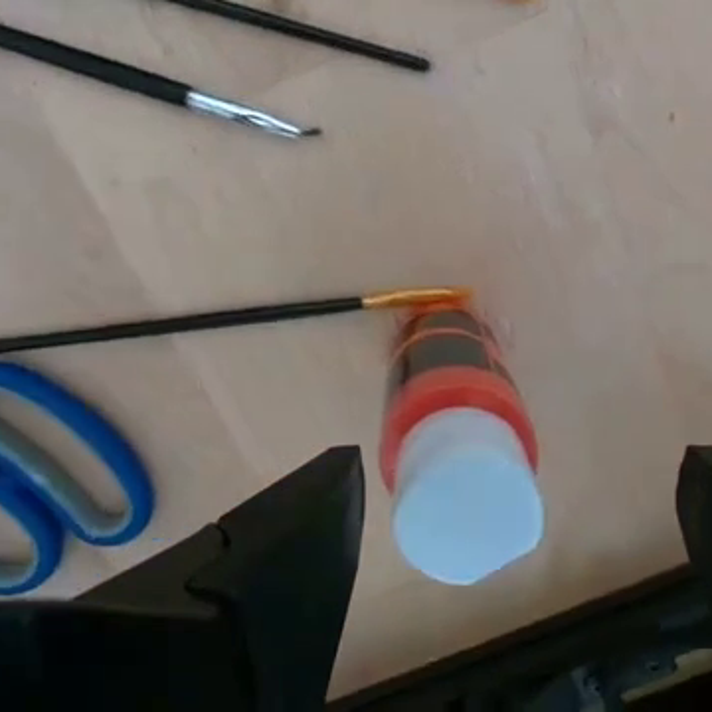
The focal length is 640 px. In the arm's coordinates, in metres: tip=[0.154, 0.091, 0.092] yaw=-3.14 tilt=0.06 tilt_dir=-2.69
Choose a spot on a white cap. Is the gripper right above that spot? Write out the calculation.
White cap: at (465, 459)
Going straight down, the gripper lands at: (509, 452)
Gap right in the image ≈ -0.008 m
Gap up in the image ≈ 0.001 m
Image right, in the arm's axes = (cos(yaw), sin(yaw)) = (cos(-3.14), sin(-3.14)) = (-1.000, -0.002)
Image up, in the arm's axes = (-sin(yaw), cos(yaw)) = (0.002, -1.000)
Move = gap right × image right + gap up × image up = -0.008 × (-1.000, -0.002) + 0.001 × (0.002, -1.000) = (0.008, -0.001) m
New position = tip + move = (0.154, 0.091) + (0.008, -0.001) = (0.162, 0.090) m
Distance to move = √(0.008² + (-0.001)²) = 0.008 m
Lined up (within 0.02 m)? 0.008 < 0.02, so yes
